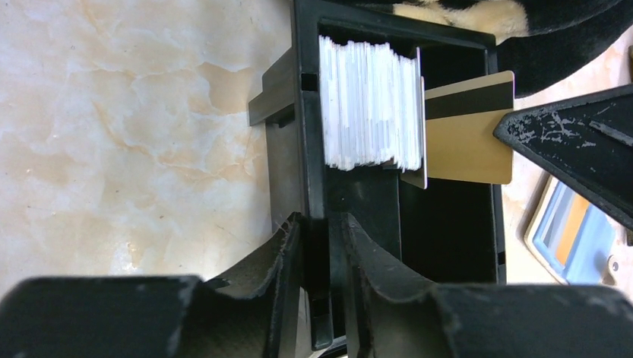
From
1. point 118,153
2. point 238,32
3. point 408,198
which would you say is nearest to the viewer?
point 118,153

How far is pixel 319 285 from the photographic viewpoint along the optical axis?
0.132 m

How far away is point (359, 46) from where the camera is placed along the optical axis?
0.142 m

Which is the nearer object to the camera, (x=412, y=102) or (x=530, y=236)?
(x=412, y=102)

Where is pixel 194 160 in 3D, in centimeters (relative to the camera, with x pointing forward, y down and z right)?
(18.3, -1.0, -6.7)

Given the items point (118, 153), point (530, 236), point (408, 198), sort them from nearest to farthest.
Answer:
point (118, 153)
point (408, 198)
point (530, 236)

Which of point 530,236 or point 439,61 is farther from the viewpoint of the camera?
point 530,236

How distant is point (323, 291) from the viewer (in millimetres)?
133

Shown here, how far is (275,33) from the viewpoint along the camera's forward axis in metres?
0.203

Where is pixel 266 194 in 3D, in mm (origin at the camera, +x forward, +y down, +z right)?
(201, 9, -31)

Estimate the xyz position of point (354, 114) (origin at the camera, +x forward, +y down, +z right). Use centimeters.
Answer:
(14.0, -2.8, 1.6)

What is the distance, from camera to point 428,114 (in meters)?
0.178

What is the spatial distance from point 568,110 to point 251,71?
0.524 feet

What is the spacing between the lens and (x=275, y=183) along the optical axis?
19.1cm

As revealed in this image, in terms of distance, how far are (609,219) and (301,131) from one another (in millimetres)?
452

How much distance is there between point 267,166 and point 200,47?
0.253 ft

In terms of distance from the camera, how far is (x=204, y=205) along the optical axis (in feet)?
0.606

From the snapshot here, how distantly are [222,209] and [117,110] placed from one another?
74mm

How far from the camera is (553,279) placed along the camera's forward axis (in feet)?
1.113

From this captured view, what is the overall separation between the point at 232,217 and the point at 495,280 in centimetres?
15.3

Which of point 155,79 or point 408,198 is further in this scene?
point 408,198

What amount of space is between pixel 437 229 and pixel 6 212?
0.740 feet

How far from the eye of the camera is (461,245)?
0.195 metres
